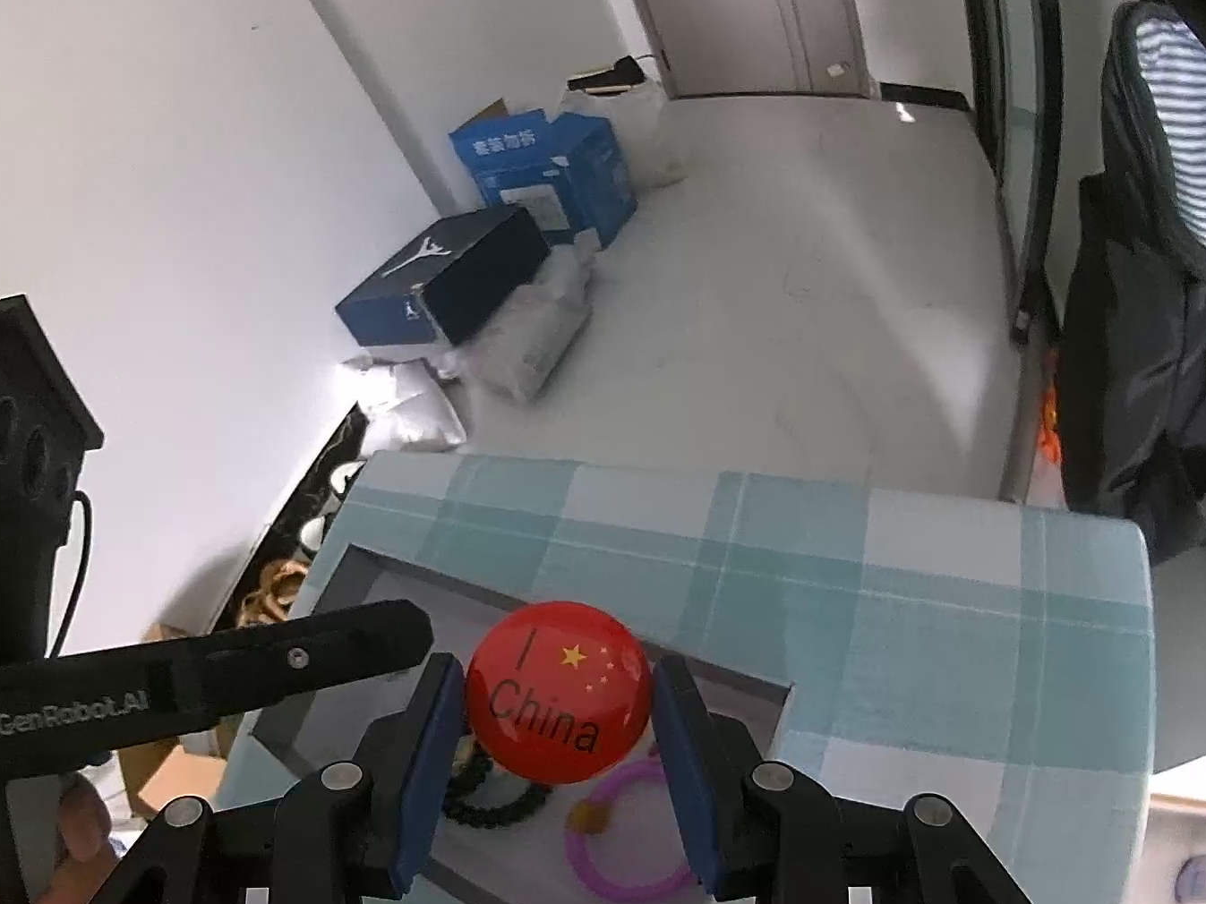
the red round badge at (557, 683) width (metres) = 0.04
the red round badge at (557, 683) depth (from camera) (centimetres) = 11
